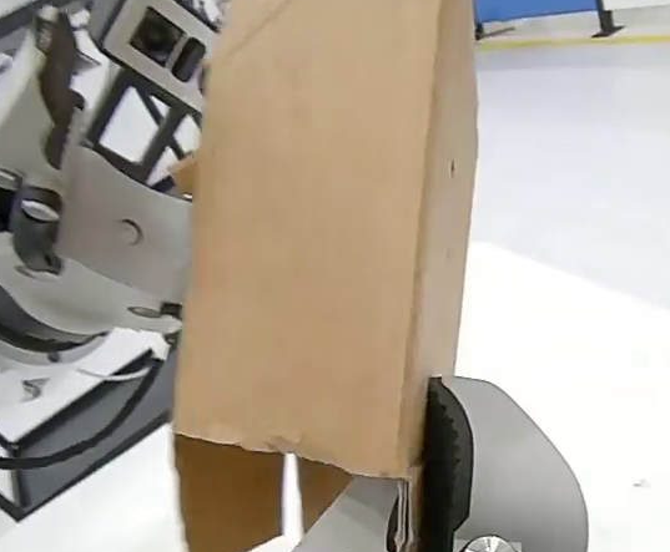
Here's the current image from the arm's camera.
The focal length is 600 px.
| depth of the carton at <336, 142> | 11.2 cm |
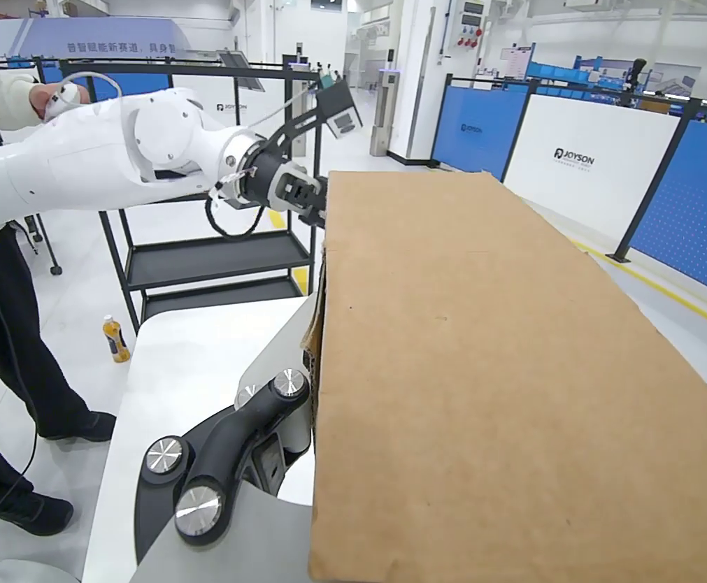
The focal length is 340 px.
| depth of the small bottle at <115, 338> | 130.2 cm |
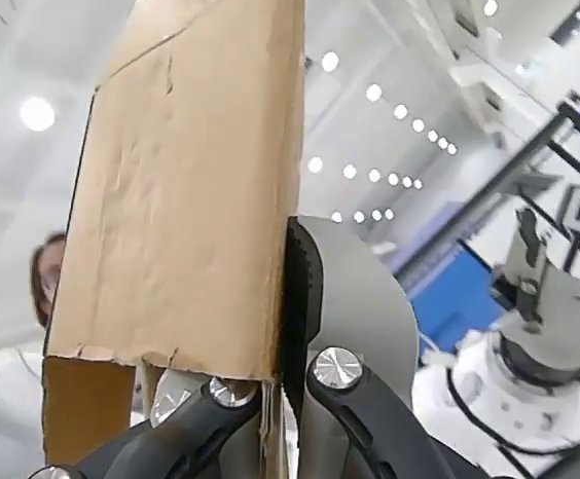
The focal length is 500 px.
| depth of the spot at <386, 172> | 615.2 cm |
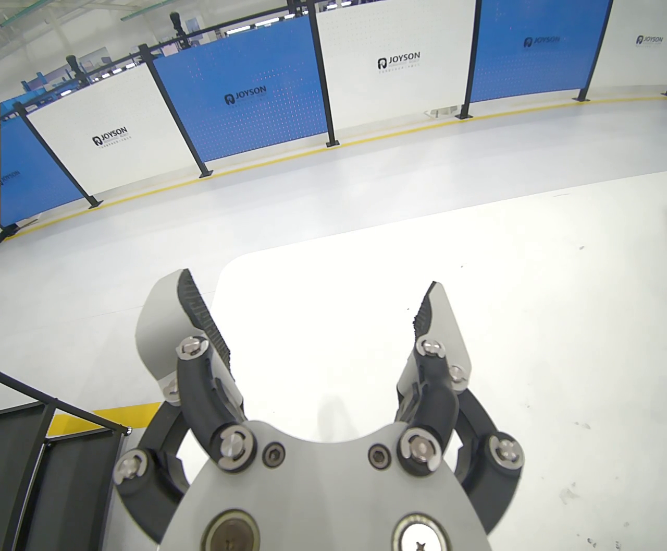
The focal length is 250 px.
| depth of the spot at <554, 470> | 19.1 cm |
